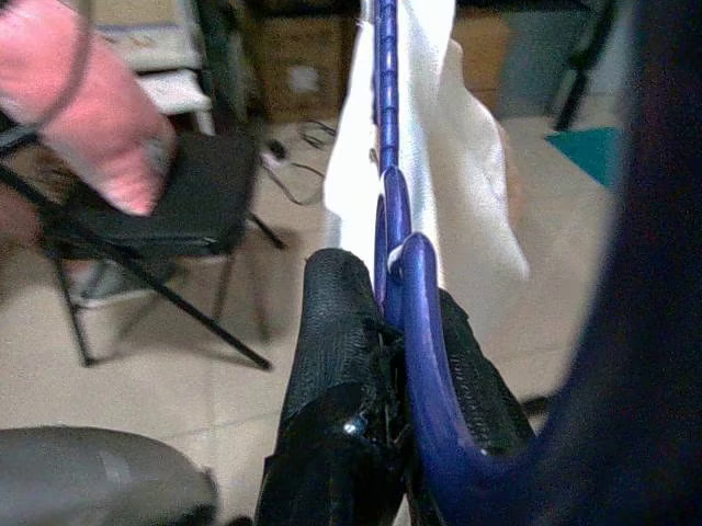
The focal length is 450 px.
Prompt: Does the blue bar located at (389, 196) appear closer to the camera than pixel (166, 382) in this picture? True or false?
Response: True

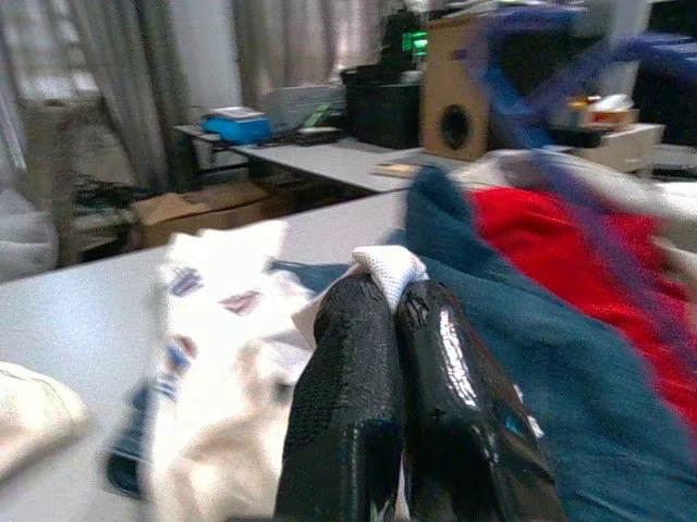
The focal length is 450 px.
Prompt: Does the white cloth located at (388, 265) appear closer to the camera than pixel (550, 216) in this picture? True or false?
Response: True

